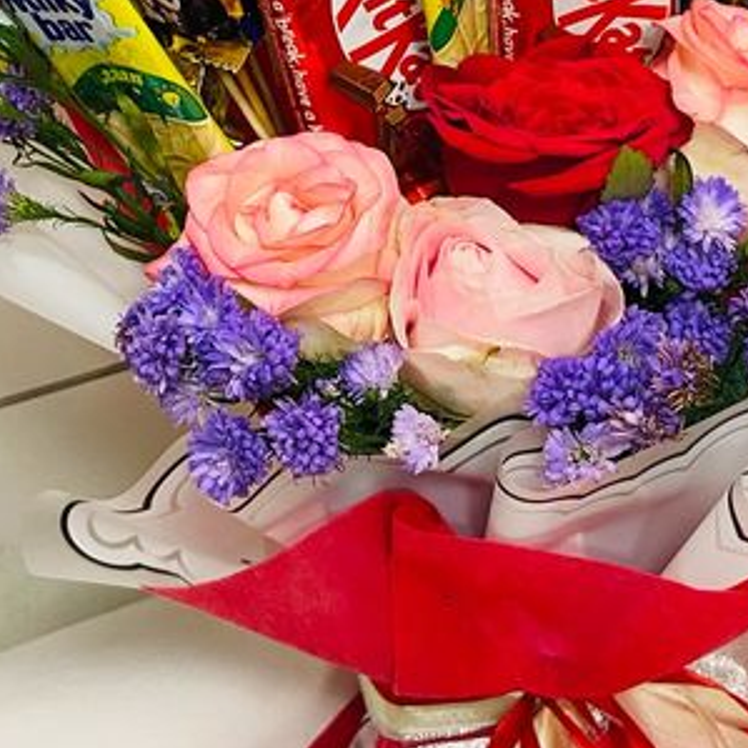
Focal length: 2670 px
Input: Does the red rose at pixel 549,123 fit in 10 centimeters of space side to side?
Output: Yes
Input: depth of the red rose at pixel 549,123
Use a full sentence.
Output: The distance between the lens and the red rose at pixel 549,123 is 65.0 centimeters.
